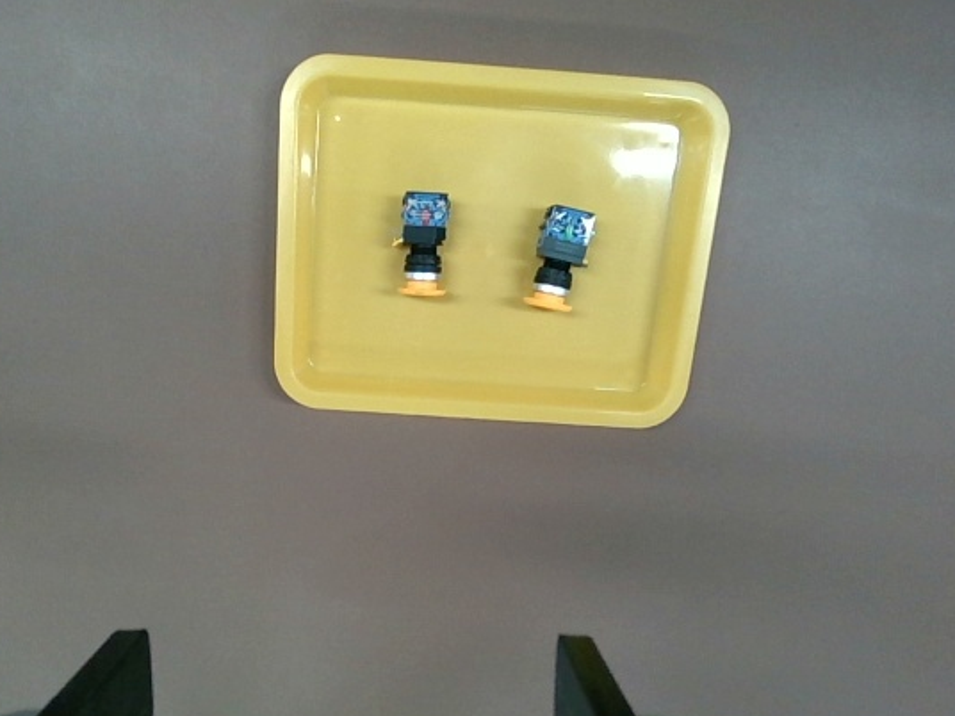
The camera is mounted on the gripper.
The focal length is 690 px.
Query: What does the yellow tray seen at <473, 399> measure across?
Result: Approximately 33.2 centimeters.
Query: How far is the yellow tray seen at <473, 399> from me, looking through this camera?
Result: Somewhere near 56.2 centimeters.
